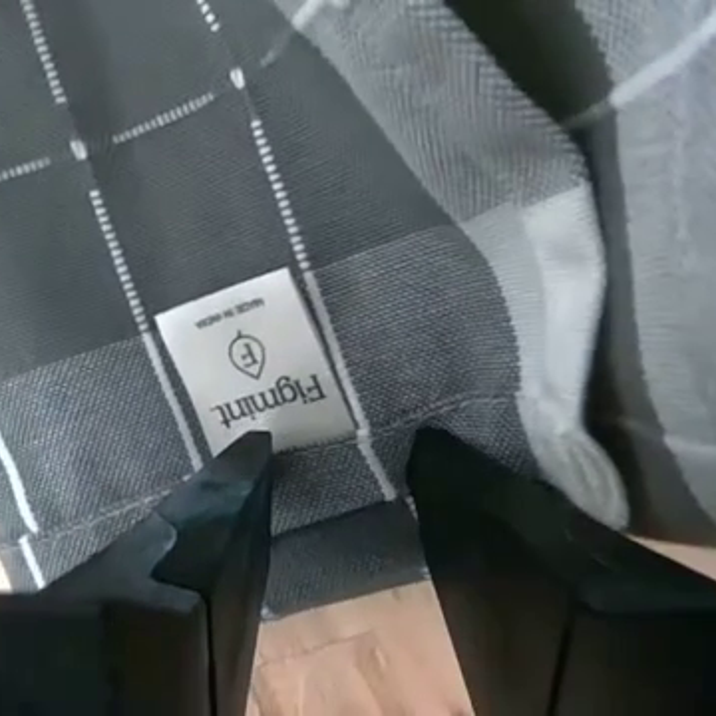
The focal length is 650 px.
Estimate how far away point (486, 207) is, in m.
0.10
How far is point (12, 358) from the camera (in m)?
0.11
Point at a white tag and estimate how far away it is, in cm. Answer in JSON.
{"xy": [241, 341], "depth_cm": 10.7}
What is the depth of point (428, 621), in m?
0.11
